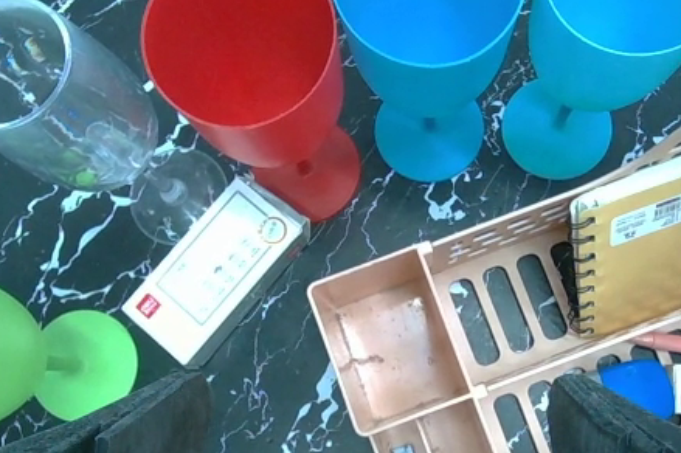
**Question:** Suppose the gripper grabbed at its current spot and missed the notebook; from the camera's view, was the notebook to the left or right of the miss?
**Answer:** right

**Question:** The notebook sits toward which compass direction, west or east, if this photo was taken with the camera level and looking north?
**Answer:** east

